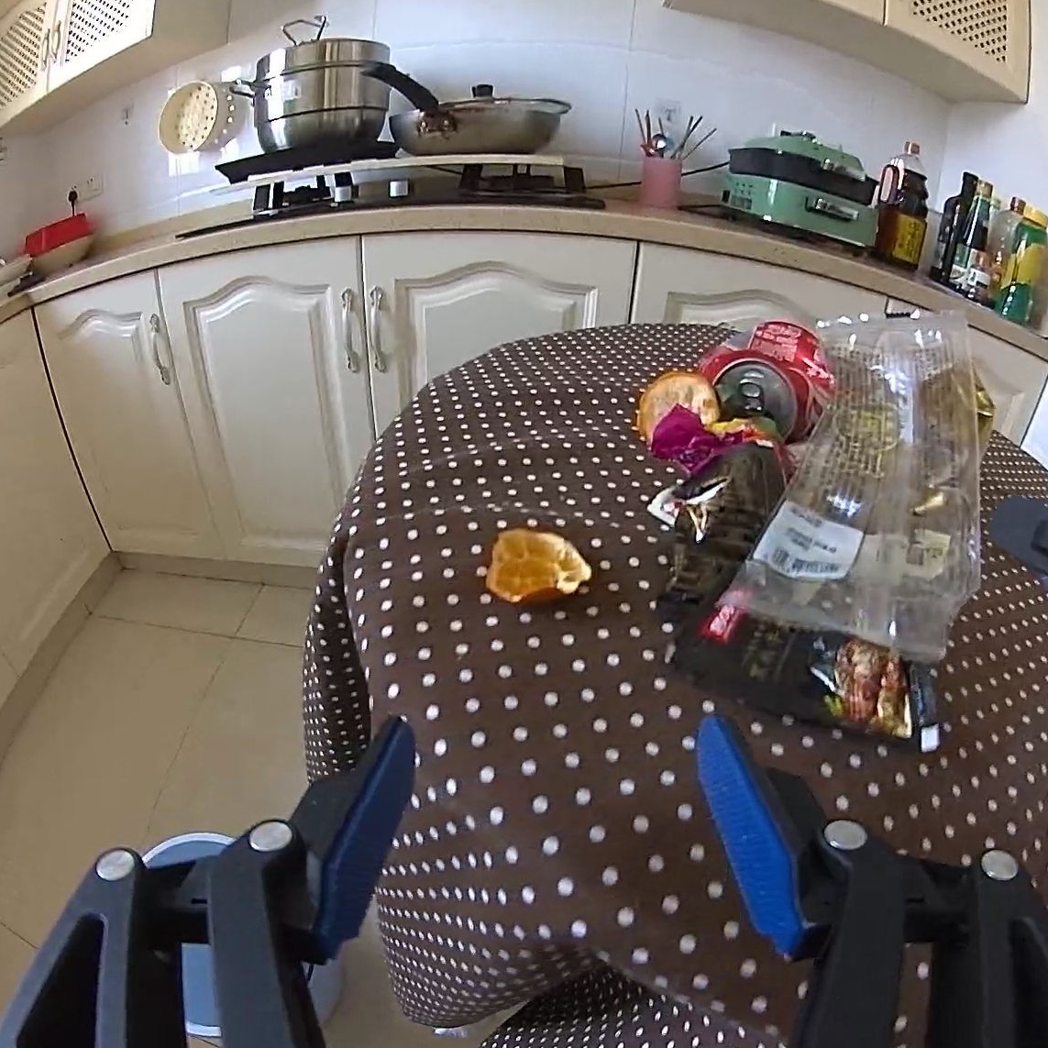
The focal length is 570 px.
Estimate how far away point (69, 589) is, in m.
0.968
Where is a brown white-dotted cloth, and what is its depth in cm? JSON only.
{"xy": [557, 867], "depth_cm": 13.0}
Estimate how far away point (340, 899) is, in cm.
6.6
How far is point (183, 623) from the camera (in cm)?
108.2
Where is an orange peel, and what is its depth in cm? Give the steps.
Location: (536, 566)
Edges: (490, 561), (590, 576)
Span in pixels = sqrt((590 - 490)^2 + (576 - 561)^2) = 101 px
Actual span ≈ 3.6 cm
Depth = focal length * actual span / span in pixels = 570 * 3.6 / 101 = 20.3 cm
